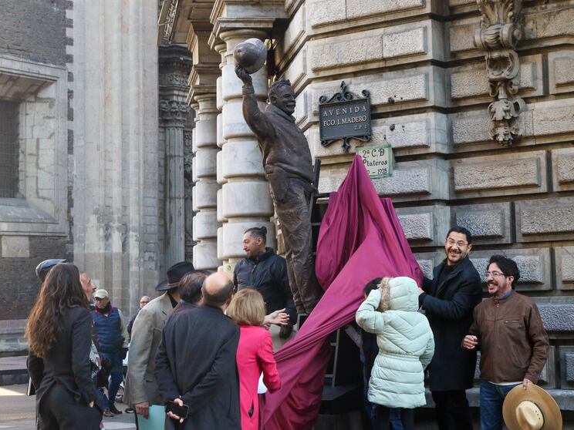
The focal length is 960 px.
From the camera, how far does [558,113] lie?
873cm

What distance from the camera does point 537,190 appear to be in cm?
884

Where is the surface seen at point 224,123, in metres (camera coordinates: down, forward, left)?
(-1.21, 12.72, 0.83)

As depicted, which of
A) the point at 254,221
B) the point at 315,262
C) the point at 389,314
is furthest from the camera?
the point at 254,221

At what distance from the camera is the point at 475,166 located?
9.24m

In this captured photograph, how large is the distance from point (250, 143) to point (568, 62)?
4.76 metres

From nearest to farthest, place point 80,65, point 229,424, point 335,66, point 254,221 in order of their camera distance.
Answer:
point 229,424, point 335,66, point 254,221, point 80,65

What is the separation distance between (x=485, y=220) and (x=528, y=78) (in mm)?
1379

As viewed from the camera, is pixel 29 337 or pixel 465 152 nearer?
pixel 29 337

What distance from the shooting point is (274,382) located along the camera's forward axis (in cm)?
612

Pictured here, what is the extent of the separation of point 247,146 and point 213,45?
2257mm

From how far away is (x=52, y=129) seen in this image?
2526 cm

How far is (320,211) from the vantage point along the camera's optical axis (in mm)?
8696

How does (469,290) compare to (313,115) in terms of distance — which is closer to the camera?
(469,290)

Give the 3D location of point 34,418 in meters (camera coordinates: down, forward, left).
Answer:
(2.56, 12.14, 3.19)

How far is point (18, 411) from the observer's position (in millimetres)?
13051

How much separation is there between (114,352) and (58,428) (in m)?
6.84

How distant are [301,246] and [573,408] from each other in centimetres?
273

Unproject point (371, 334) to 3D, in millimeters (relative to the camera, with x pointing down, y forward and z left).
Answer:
(950, 7678, -673)

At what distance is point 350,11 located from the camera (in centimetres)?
977

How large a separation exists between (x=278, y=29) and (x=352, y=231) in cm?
478

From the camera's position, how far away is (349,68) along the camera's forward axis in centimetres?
981
